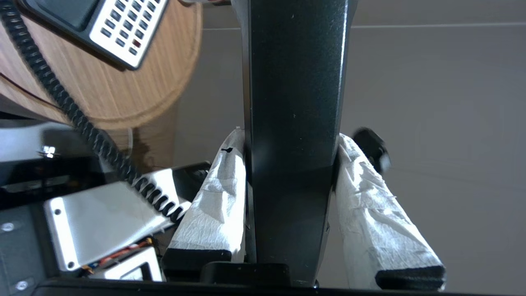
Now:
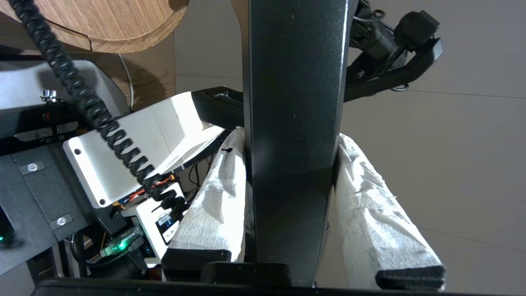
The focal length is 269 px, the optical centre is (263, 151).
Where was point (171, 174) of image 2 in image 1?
[148, 237]
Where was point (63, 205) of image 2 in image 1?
[29, 268]
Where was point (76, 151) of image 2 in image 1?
[56, 211]
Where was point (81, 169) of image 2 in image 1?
[57, 230]
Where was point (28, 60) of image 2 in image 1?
[33, 119]
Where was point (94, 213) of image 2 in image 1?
[60, 277]
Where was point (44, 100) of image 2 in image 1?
[41, 155]
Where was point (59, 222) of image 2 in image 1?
[19, 286]
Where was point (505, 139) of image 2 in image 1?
[488, 226]
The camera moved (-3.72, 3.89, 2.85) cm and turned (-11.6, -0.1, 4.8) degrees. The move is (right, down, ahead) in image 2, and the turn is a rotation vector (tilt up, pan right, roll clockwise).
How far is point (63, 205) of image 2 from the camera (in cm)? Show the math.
Same point in image 1: (29, 268)
Lens distortion: small
With the camera's turn undone = (29, 268) rotated by (11.6, 0.1, -4.8) degrees = (54, 225)
Shift in y = 225 - 205 = 20 px
Pixels from centre = 225 - 151 = 74 px
Depth = (focal length * move down - pixels from centre * move ahead) / shift = (269 * 3.89 - 74 * 2.85) / 20 = (1046.41 - 210.9) / 20 = 835.51 / 20 = 41.8 cm
